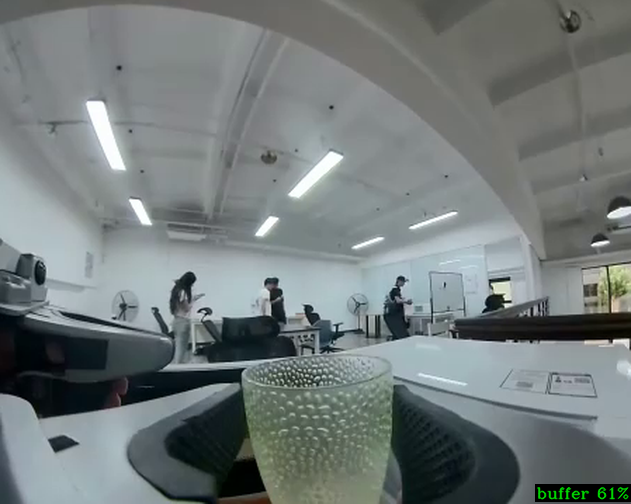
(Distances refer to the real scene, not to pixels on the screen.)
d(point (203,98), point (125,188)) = 3.17 m
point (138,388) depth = 0.21 m
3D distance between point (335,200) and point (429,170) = 2.47 m
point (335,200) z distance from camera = 5.75 m
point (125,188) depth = 3.85 m
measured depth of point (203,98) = 2.40 m
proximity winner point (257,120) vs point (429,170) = point (257,120)
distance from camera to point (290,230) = 6.85 m
